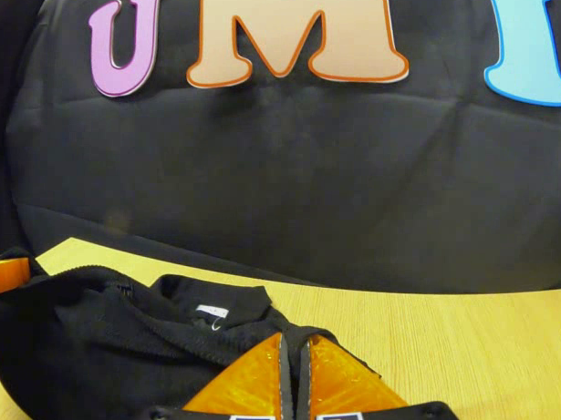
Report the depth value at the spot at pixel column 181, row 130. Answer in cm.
47.4cm
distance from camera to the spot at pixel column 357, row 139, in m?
0.393m
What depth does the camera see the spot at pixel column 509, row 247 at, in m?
0.361m
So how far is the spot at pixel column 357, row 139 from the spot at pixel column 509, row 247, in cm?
30.1cm
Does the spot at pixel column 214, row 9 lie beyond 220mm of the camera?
Yes
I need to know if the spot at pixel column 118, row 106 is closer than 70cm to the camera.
Yes
